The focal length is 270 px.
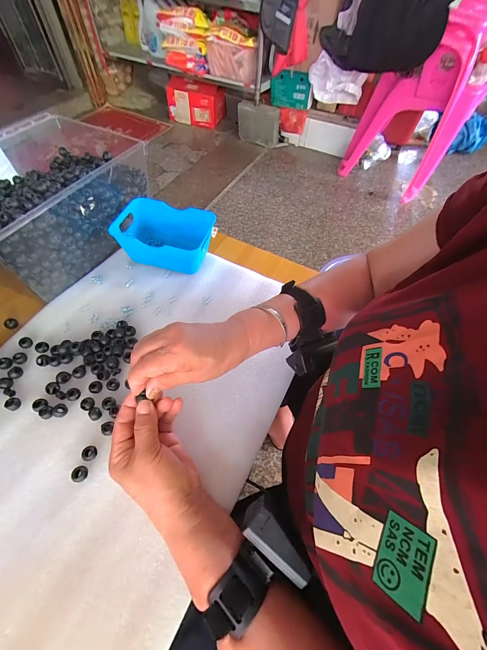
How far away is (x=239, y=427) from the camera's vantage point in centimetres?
34.1

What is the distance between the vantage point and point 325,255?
1.256 m

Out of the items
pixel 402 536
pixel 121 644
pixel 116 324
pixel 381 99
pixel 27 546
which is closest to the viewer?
pixel 402 536

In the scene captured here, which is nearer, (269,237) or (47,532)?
(47,532)

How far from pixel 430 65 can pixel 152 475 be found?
5.417 ft

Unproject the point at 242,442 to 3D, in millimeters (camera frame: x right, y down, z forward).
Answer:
(-2, 145, 333)

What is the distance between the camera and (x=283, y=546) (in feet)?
0.784

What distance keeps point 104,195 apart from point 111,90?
95.31 inches

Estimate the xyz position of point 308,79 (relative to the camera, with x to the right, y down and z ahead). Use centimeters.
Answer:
(36.7, -138.1, 151.7)

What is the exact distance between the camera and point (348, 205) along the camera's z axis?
58.39 inches

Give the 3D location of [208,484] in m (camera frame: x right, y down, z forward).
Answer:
(-0.039, 0.178, 0.302)

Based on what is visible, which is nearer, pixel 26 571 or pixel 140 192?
pixel 26 571

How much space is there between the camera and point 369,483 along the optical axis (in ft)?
0.521

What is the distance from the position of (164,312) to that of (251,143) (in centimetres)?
182.3

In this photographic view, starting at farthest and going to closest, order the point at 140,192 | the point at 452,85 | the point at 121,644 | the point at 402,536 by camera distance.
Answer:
1. the point at 452,85
2. the point at 140,192
3. the point at 121,644
4. the point at 402,536

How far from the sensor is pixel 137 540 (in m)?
0.268

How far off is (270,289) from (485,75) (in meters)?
1.486

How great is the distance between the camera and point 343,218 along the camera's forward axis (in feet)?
4.631

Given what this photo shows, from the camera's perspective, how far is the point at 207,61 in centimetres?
166.4

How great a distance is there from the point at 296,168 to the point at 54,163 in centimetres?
151.9

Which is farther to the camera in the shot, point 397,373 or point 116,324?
point 116,324

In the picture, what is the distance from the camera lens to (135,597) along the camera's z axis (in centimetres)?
24.4

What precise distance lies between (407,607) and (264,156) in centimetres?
202.3
